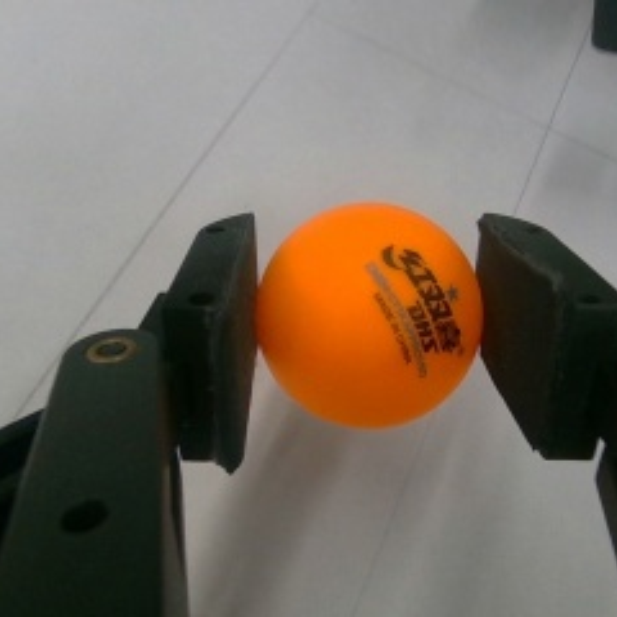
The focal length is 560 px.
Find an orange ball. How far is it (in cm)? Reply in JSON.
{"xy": [366, 296], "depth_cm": 9.7}
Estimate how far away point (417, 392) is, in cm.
10.1
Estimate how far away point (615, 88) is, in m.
0.204
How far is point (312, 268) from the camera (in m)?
0.101
